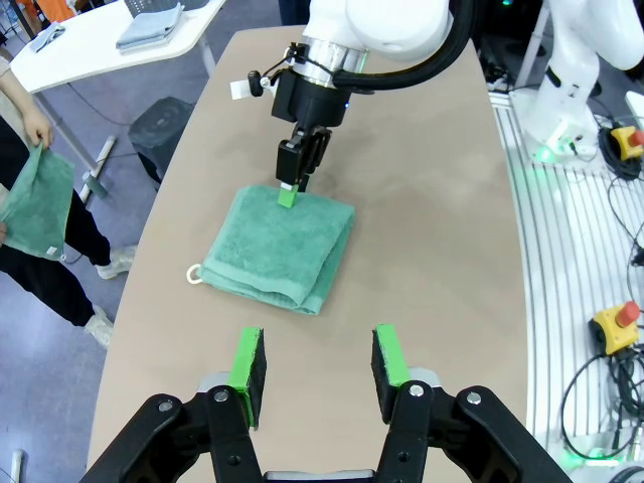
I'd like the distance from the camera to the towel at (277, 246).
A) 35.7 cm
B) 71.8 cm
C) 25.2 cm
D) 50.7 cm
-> D
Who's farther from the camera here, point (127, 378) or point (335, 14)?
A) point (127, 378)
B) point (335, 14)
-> A
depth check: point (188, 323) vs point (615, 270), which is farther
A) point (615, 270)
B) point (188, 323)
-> A
